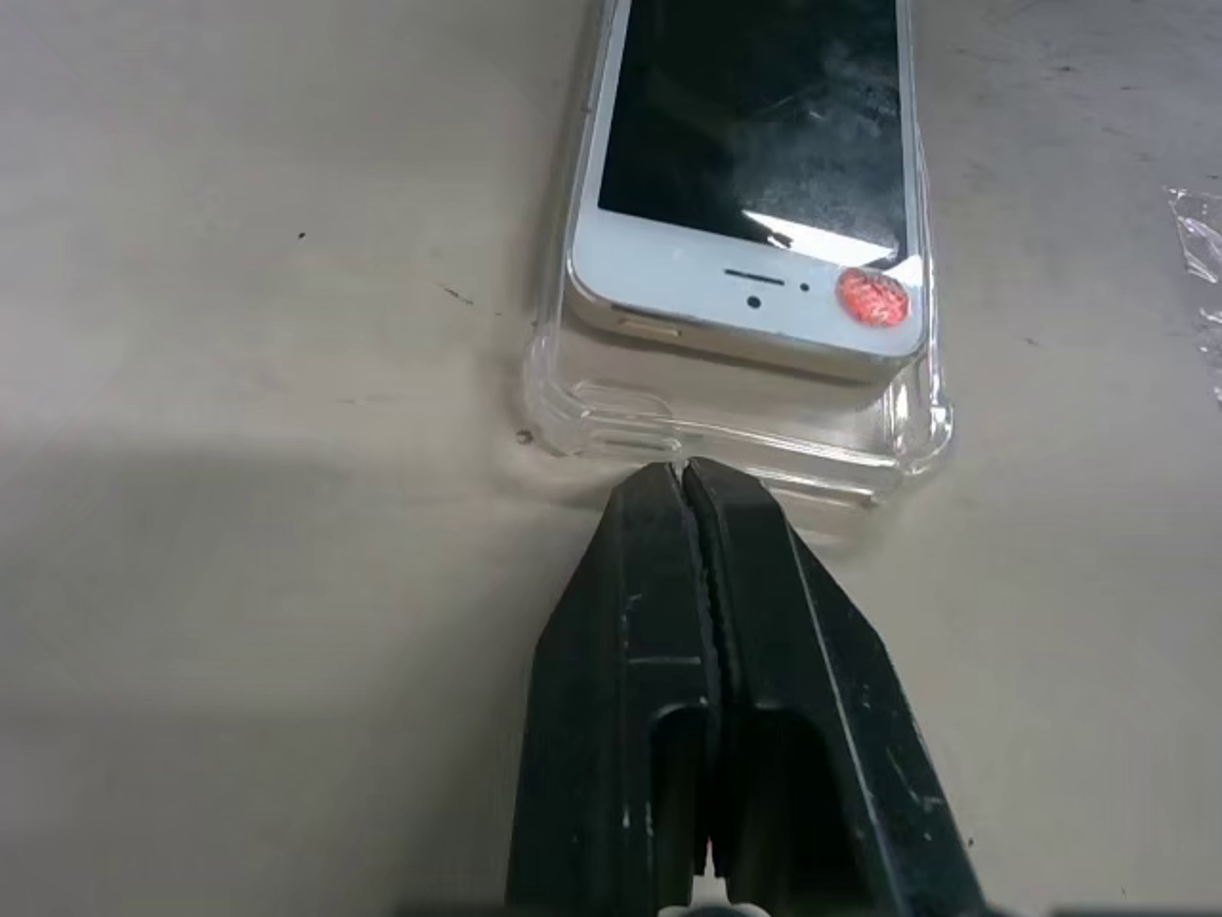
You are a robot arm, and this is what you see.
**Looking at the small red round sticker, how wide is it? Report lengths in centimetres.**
roughly 1.2 cm

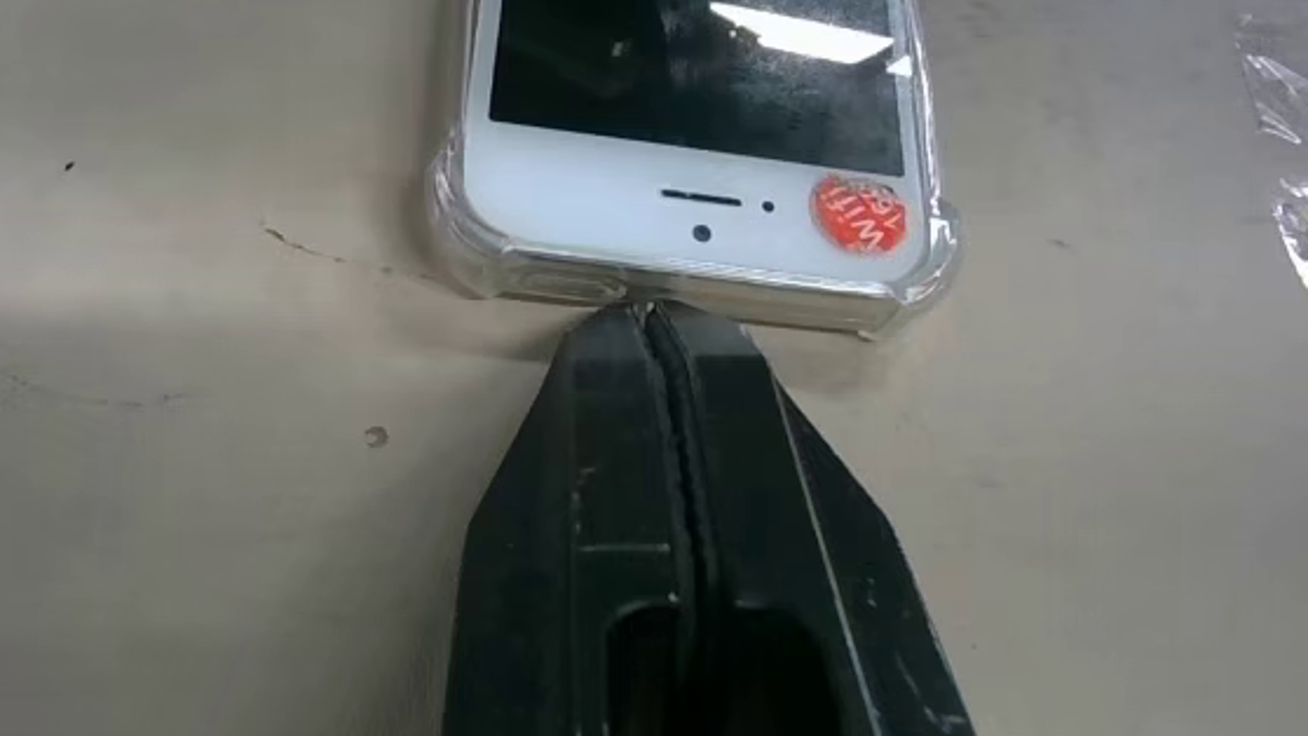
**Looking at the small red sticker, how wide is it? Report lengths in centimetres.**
roughly 1.2 cm

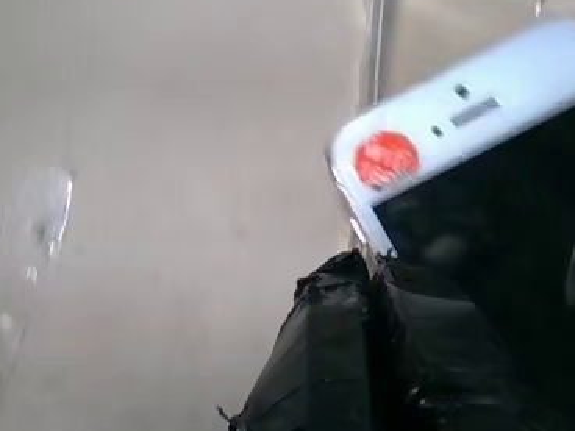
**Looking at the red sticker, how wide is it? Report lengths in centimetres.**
roughly 1.1 cm

